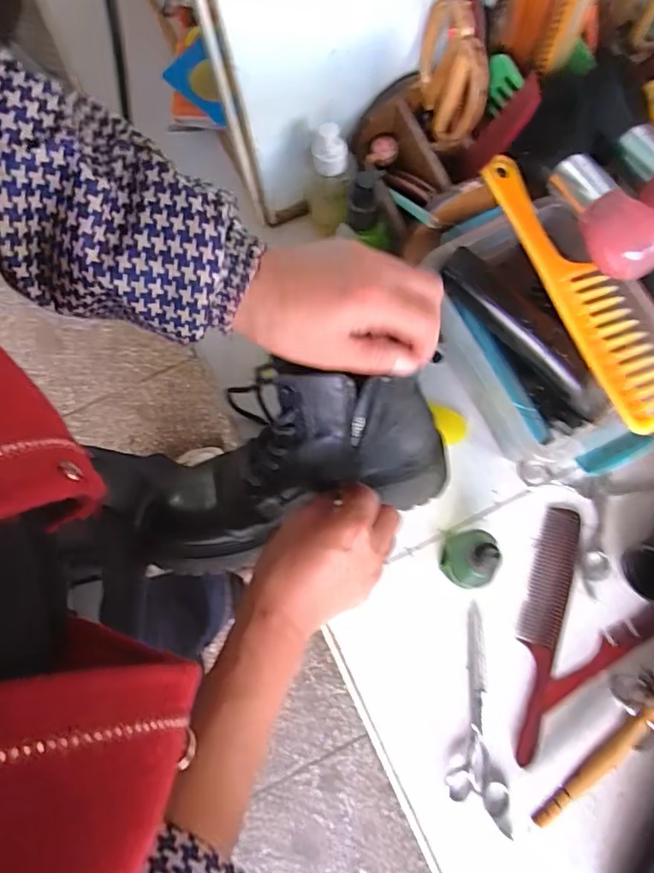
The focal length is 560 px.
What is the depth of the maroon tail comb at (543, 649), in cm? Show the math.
Opposite edges: (568, 508), (517, 764)
Physical span parallel to the image plane ~ 22.0 cm
Span in pixels = sqrt((568 - 517)**2 + (764 - 508)**2) = 261 px
Depth = focal length * physical span / span in pixels = 560 * 22.0 / 261 = 47.2 cm
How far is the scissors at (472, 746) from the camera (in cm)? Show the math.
Opposite edges: (472, 600), (509, 838)
Physical span parallel to the image plane ~ 19.5 cm
Span in pixels = sqrt((509 - 472)**2 + (838 - 600)**2) = 241 px
Depth = focal length * physical span / span in pixels = 560 * 19.5 / 241 = 45.3 cm
